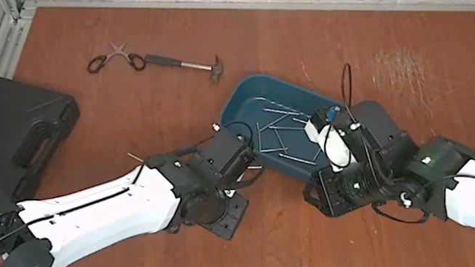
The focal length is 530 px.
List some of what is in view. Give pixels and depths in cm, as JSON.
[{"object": "small black-handled hammer", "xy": [216, 69], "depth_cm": 110.3}, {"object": "black plastic tool case", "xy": [5, 122], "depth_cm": 96.5}, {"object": "black-handled scissors", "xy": [96, 64], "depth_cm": 112.0}]
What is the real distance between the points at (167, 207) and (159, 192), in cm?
1.9
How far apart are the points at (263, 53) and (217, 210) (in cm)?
47.8
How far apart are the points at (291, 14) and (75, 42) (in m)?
0.490
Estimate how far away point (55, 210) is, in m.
0.495
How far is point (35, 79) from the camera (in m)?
1.099
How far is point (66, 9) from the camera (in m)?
1.238
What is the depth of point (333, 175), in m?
0.732
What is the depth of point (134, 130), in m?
1.028
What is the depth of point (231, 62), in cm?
113.1
